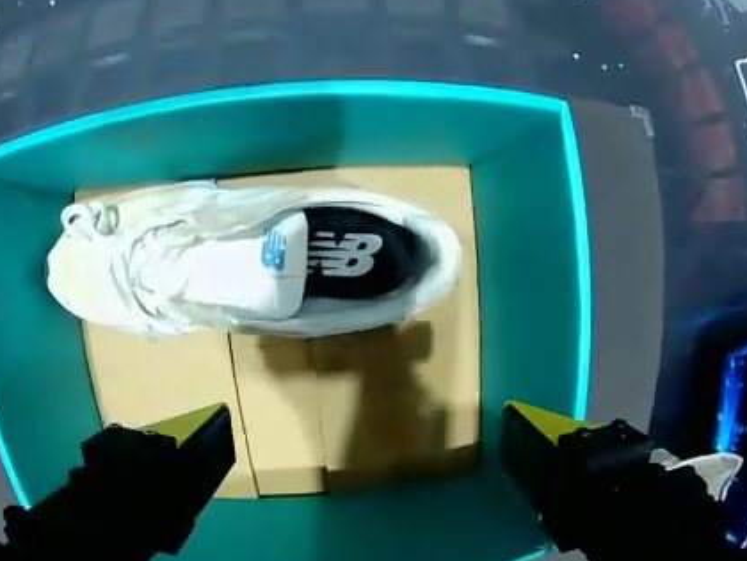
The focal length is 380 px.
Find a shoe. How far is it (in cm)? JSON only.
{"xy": [164, 260], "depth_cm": 18.6}
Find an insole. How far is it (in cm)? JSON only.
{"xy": [361, 255], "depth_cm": 25.2}
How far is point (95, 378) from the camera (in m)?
0.26
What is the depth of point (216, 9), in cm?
27.8
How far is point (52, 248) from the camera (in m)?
0.23
